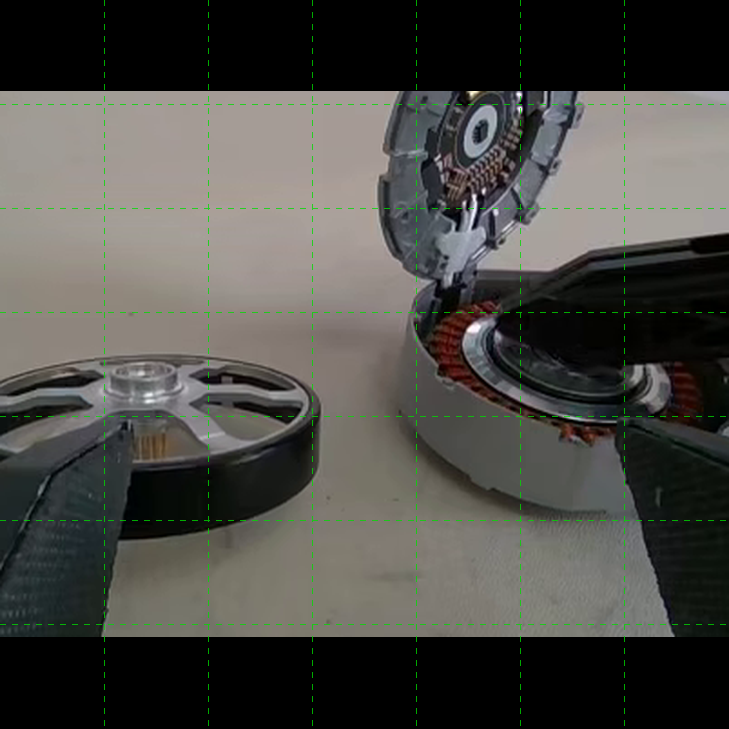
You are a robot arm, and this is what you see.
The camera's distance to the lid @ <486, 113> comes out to 0.201 metres.
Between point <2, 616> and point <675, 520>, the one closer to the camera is point <2, 616>.
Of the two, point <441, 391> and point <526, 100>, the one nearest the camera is point <441, 391>.
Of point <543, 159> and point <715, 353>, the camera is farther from point <543, 159>.
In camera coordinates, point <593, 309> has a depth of 0.182 metres.
